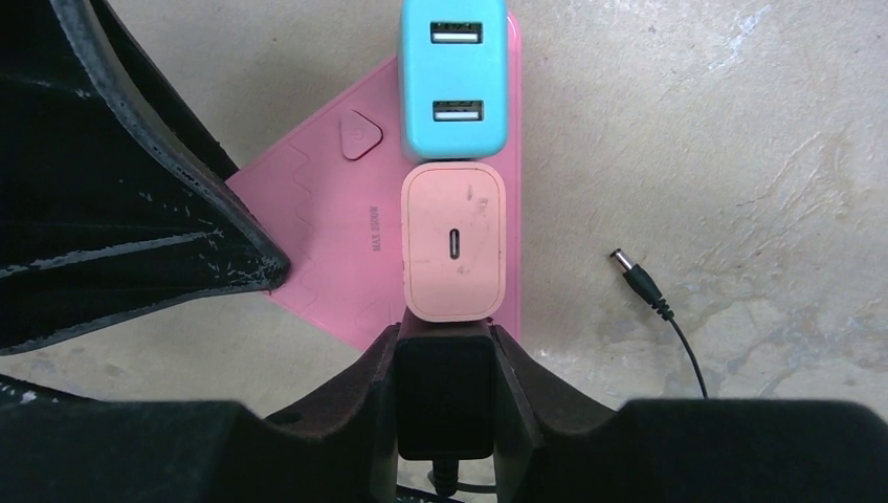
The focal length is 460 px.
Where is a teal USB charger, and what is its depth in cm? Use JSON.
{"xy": [452, 73], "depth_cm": 10.9}
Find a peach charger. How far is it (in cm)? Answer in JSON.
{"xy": [452, 246], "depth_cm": 12.0}
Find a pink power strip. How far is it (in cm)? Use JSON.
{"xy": [335, 242], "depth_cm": 15.7}
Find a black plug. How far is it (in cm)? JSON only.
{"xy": [445, 393], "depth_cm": 11.8}
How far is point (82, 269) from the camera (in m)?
0.106
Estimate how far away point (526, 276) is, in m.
0.197
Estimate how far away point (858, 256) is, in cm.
18.7
